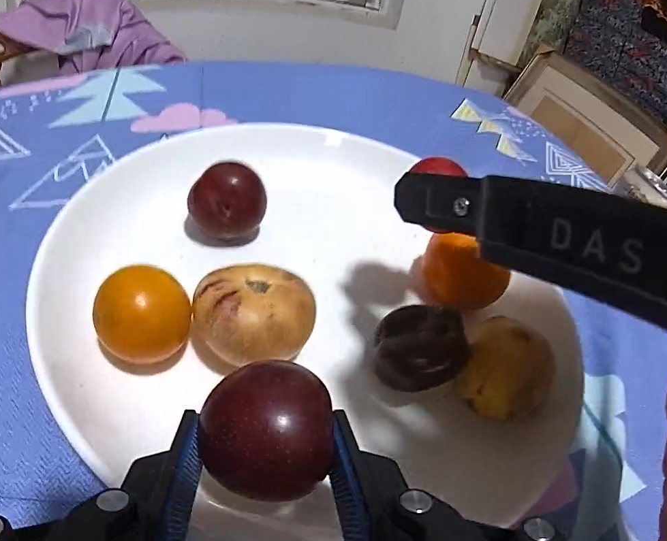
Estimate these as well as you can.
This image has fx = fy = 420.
Prompt: Camera-to-pale mottled fruit at (x=254, y=313) range? Tell me briefly.
Response: That's 0.141 m.

Prompt: From the tan fruit at (x=507, y=368), how far is the dark red plum at (x=266, y=431)? Tell me briefly.
Response: roughly 0.102 m

Prompt: Next: depth of the dark brown fruit at (x=420, y=348) minus depth of the yellow-orange fruit at (x=143, y=313). Tell me briefly.
Response: The dark brown fruit at (x=420, y=348) is 0.024 m farther back.

Prompt: Which object has the greater depth, the tan fruit at (x=507, y=368) or the point at (x=305, y=192)? Tell me briefly.
Response: The point at (x=305, y=192), by depth.

Prompt: What's the distance from my viewpoint to the dark red plum at (x=266, y=431)? Tell me briefly.
Response: I'd say 0.096 m.

Prompt: How far away from the viewer does the white plate at (x=105, y=416) sit? Tell me briefly.
Response: 0.116 m.

Prompt: Looking at this photo, is the point at (x=397, y=29) or the point at (x=368, y=264) farther from where the picture was taken? Tell me briefly.
Response: The point at (x=397, y=29), by depth.

